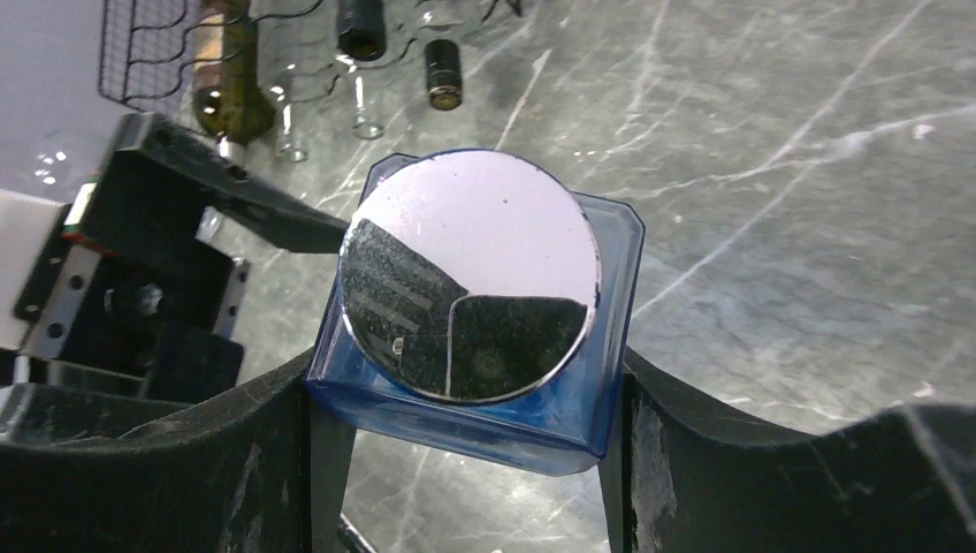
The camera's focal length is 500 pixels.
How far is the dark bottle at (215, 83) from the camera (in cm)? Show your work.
True size ≈ 6.5 cm
Edge pixels: (192, 88), (255, 75)
Size in the image = √((255 - 192)² + (88 - 75)²) = 64 px
Distance = focal length · true size / size in the image = 500 · 6.5 / 64 = 50.8 cm
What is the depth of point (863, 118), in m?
0.300
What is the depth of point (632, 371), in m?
0.102
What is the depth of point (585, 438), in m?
0.097
